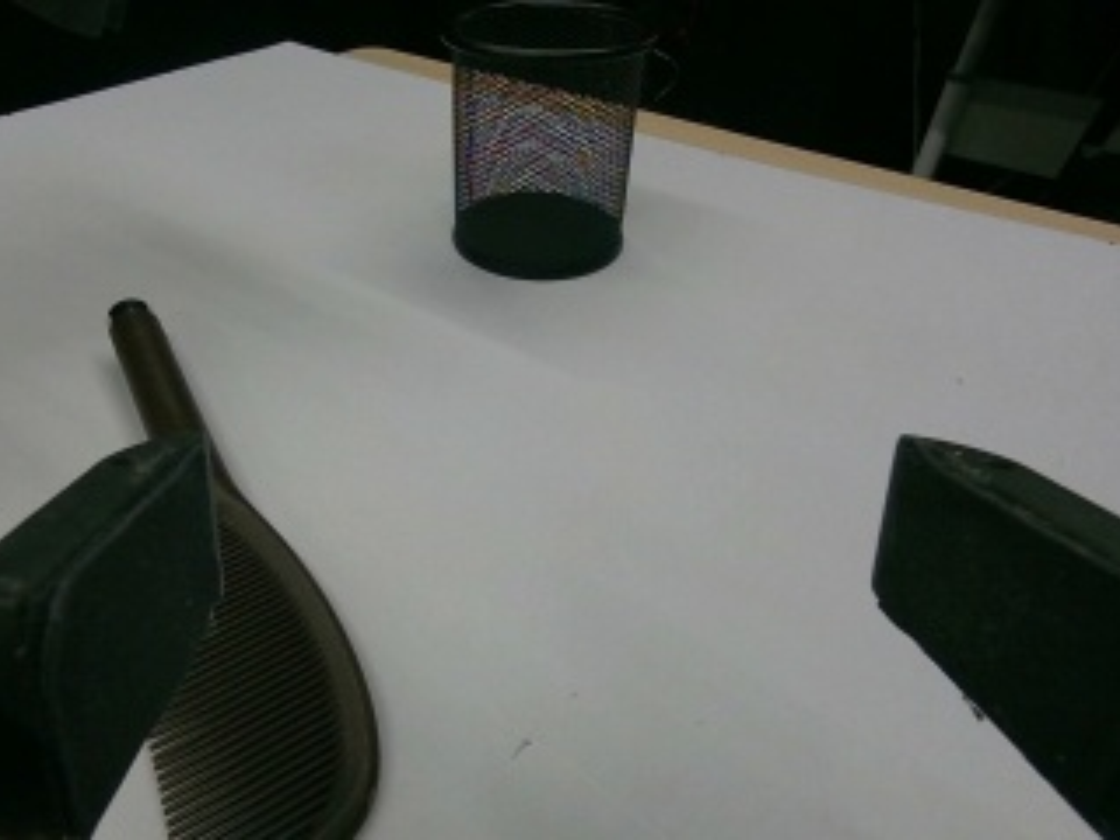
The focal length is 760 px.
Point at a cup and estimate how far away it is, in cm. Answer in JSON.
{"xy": [547, 57], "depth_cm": 27.9}
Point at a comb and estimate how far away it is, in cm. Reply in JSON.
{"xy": [264, 729], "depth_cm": 17.8}
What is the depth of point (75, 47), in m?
1.226
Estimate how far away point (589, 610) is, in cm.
21.0
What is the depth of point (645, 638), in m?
0.203
